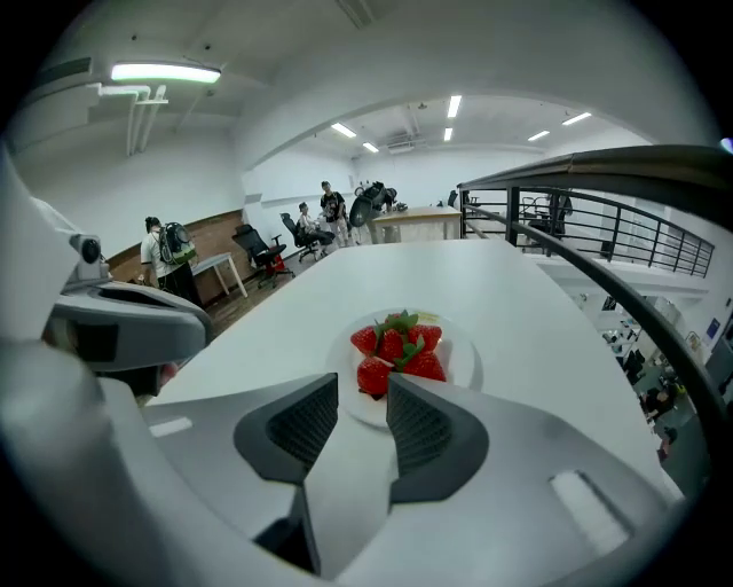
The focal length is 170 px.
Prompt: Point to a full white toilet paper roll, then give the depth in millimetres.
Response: This image doesn't seem to have a full white toilet paper roll in it.

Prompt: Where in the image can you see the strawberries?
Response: (397, 354)

